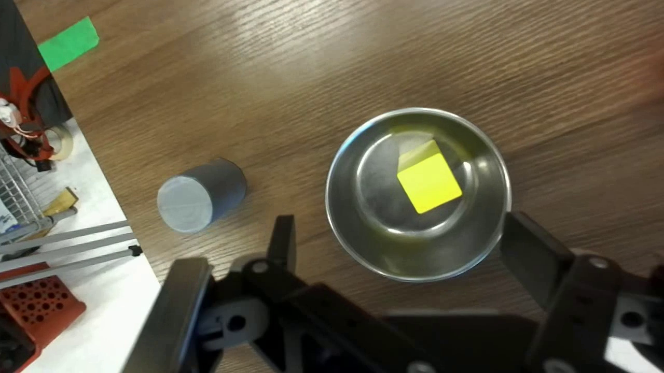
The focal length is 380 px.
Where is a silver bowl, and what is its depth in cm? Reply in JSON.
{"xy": [381, 195], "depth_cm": 31.2}
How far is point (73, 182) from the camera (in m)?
1.20
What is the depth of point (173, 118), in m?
0.33
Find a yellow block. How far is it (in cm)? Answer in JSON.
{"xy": [430, 179], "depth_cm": 24.1}
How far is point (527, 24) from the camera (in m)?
0.27
